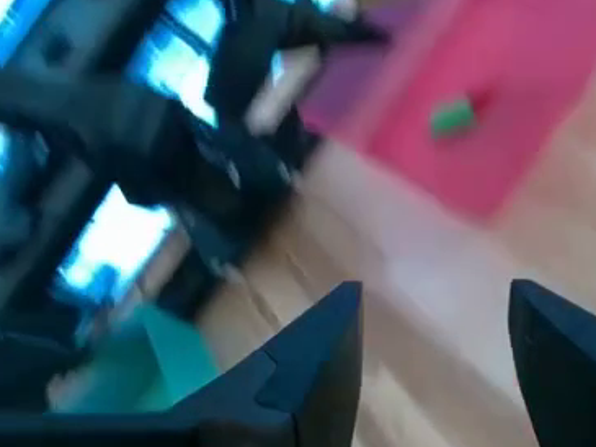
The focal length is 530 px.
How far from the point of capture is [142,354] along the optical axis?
52.8cm

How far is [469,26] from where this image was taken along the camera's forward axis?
426 millimetres

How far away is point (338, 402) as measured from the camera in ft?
0.26

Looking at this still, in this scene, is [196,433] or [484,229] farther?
[484,229]

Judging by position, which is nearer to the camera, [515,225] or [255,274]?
[515,225]

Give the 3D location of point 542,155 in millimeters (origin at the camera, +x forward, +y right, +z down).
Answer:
(316, 156, -43)

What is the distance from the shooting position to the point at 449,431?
288 millimetres

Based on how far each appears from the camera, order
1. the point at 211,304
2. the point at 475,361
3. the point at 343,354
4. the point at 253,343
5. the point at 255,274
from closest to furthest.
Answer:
1. the point at 343,354
2. the point at 475,361
3. the point at 253,343
4. the point at 255,274
5. the point at 211,304

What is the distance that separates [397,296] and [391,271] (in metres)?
0.02

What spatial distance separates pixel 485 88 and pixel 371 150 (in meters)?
0.11

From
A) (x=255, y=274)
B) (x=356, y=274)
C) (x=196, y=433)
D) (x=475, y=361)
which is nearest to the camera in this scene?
(x=196, y=433)

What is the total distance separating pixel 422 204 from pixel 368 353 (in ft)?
0.37

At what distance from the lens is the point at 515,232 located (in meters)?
0.31

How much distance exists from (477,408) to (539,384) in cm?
21.8

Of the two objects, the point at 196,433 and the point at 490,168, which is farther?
the point at 490,168

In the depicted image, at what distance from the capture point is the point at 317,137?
20.63 inches

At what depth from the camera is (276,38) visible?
28.5 cm

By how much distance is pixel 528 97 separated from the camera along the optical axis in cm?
34.5

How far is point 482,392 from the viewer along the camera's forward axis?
0.28 meters

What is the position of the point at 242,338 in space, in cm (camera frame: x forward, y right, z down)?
(47.1, -4.5, 9.8)

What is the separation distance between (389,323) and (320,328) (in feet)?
0.93

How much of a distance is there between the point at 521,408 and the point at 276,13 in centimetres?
24.7

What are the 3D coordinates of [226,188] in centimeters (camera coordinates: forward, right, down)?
(50.0, -6.2, -3.2)
